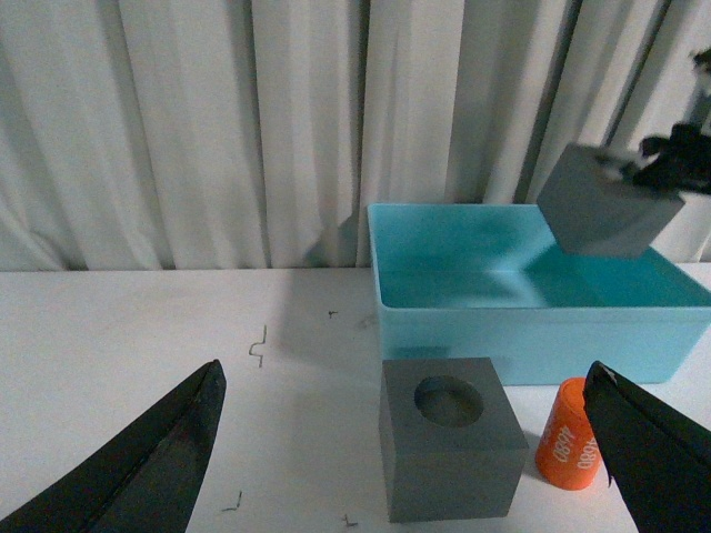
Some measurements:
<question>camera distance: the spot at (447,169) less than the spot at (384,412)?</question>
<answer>No</answer>
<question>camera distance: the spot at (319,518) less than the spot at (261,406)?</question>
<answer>Yes</answer>
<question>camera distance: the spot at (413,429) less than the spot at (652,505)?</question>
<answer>No</answer>
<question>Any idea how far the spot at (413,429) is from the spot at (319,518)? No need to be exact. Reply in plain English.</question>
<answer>The segment joining the spot at (413,429) and the spot at (319,518) has a length of 4 inches.</answer>
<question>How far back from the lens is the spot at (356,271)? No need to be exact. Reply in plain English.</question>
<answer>The estimated depth of the spot at (356,271) from the camera is 25 inches.</answer>
